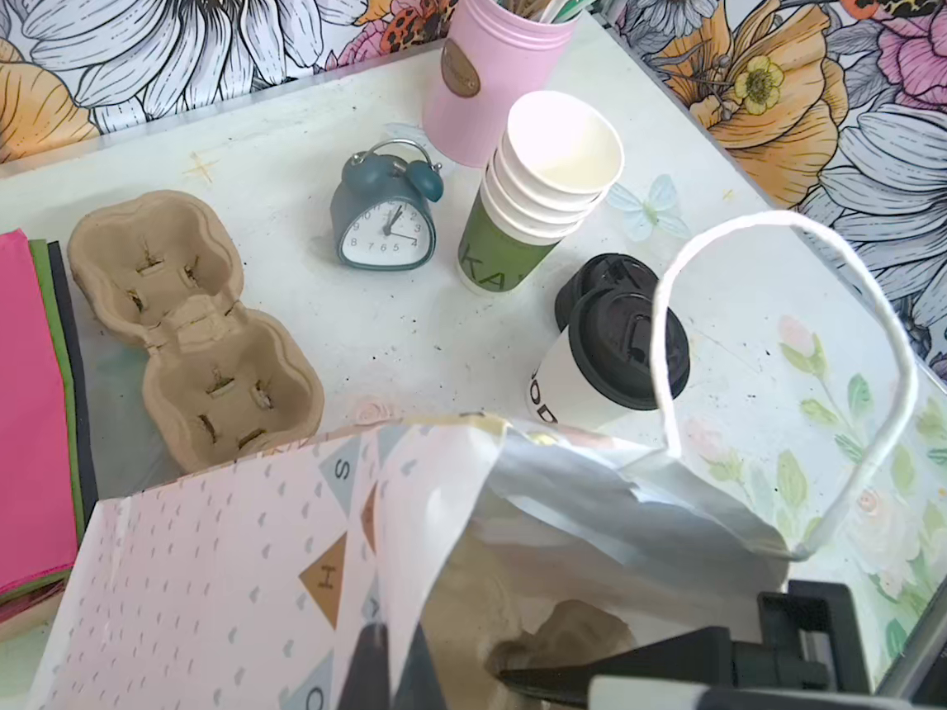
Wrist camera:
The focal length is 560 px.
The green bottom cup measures 8 cm across.
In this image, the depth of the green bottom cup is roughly 40 cm.
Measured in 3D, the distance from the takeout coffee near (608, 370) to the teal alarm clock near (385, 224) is 21 cm.
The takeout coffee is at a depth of 37 cm.
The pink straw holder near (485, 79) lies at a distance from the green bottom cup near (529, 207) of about 16 cm.
